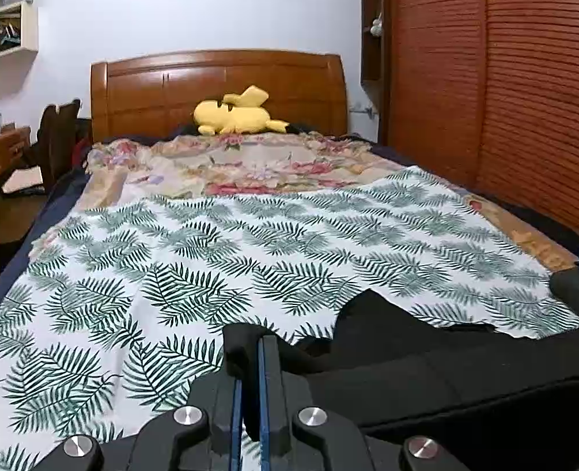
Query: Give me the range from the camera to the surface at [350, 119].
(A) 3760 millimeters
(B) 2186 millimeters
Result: B
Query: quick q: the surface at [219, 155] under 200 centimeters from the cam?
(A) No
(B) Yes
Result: B
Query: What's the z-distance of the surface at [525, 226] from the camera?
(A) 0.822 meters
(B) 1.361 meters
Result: A
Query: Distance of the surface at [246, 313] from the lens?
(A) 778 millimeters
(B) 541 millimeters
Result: B
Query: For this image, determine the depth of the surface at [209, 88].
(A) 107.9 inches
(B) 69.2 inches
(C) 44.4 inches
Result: B
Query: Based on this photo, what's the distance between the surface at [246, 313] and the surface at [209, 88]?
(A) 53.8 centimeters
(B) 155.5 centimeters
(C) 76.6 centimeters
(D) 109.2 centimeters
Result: B
